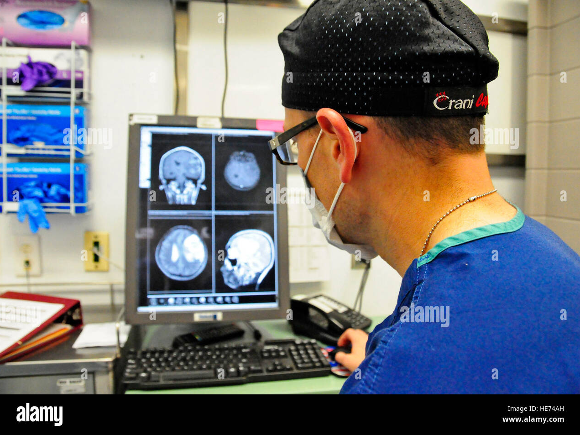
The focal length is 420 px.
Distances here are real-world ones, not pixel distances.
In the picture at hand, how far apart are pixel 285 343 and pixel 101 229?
2.64 feet

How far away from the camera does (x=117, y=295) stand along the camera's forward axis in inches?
61.6

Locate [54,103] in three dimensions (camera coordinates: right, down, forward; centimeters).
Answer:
(-81, -39, 146)

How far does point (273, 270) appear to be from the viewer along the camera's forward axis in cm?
137

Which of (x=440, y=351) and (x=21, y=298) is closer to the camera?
(x=440, y=351)

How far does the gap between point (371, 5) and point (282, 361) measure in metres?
0.86

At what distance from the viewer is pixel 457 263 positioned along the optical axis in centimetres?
58

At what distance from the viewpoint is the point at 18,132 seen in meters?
1.40

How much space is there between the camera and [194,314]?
129cm

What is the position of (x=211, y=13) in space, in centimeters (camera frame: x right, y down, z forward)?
(-28, -74, 153)

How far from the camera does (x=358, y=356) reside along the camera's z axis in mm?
1161

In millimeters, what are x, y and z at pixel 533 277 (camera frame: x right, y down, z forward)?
(316, 78, 552)

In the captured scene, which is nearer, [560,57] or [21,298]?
[21,298]

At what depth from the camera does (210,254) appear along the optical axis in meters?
1.33

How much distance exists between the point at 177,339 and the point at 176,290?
5.8 inches

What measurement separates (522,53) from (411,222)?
1.49 metres

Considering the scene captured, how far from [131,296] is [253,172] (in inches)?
21.1

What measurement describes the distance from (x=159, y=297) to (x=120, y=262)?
35 centimetres

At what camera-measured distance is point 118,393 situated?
3.55 ft

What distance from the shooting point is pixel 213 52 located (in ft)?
5.10

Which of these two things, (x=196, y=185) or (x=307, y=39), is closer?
(x=307, y=39)
